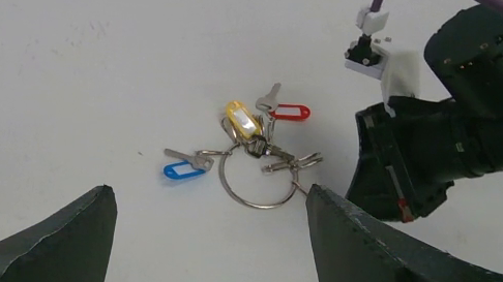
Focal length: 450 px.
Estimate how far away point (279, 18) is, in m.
0.636
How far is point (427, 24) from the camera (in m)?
0.675
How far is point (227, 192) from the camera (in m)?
0.458
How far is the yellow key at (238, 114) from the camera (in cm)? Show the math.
True span ≈ 4.7 cm
Endpoints: (229, 102), (253, 134)
Span in the image = √((253 - 229)² + (134 - 102)²) = 40 px
Depth = focal length · true span / span in the image = 450 · 4.7 / 40 = 52.9 cm
